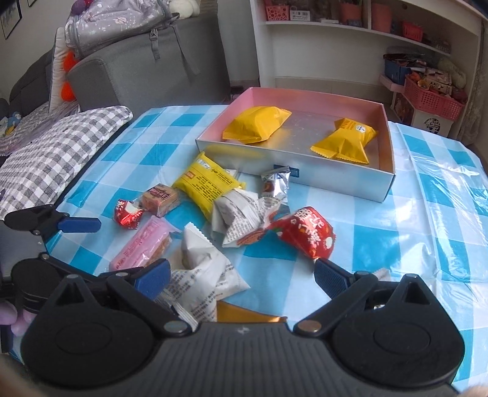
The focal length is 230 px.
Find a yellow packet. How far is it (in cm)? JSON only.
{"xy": [207, 183], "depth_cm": 25.8}
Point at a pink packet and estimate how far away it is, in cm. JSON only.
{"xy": [141, 245], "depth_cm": 21.7}
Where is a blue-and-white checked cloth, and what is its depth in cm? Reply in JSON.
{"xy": [396, 231], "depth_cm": 20.5}
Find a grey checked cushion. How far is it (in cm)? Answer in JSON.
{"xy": [58, 152], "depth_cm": 32.5}
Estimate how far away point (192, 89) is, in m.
0.780
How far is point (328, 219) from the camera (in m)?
0.231
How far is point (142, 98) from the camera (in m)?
0.536
